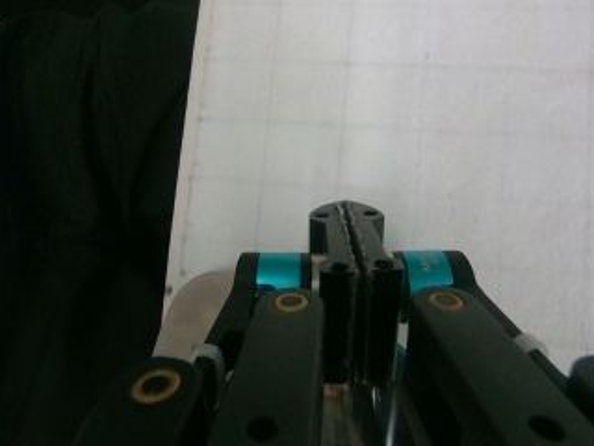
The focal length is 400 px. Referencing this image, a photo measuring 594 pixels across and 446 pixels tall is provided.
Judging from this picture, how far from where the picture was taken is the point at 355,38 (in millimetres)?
126

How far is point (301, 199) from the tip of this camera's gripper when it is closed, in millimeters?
19

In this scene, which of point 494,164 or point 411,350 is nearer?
point 411,350

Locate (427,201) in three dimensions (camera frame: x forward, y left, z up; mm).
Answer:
(118, -38, 6)

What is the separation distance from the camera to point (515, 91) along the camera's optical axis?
0.386ft

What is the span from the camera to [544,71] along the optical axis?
0.117 m

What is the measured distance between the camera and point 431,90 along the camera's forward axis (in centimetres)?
12.1

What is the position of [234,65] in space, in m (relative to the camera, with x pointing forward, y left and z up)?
(0.131, 0.020, 0.051)

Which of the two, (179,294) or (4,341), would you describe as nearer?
(179,294)

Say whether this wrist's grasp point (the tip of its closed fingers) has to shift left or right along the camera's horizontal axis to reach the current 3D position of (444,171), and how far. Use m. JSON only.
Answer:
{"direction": "right", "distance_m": 0.034}

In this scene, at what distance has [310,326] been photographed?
0.063 m

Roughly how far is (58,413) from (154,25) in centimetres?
25.6

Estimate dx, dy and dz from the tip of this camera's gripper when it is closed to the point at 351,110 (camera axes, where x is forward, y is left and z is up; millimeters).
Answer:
(12, -7, 41)

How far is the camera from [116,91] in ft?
0.905

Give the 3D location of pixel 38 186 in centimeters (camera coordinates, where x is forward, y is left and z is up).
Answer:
(27.6, 17.7, 2.5)

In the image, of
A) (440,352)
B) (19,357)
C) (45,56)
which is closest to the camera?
(440,352)

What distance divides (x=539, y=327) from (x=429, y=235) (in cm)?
3.9

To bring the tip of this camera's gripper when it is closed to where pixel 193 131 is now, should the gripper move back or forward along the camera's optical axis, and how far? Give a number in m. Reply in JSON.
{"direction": "forward", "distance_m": 0.018}

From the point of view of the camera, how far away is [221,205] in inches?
4.97

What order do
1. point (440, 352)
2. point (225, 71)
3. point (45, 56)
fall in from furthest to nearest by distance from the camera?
point (45, 56), point (225, 71), point (440, 352)

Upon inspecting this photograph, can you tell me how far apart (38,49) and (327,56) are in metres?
0.259

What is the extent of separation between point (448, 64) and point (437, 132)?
0.022 meters

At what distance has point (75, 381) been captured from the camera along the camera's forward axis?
250 millimetres

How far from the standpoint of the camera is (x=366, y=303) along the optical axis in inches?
2.94

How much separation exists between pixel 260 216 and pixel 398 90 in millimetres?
57

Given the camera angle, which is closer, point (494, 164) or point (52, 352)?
point (494, 164)

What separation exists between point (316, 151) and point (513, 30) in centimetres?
6.9
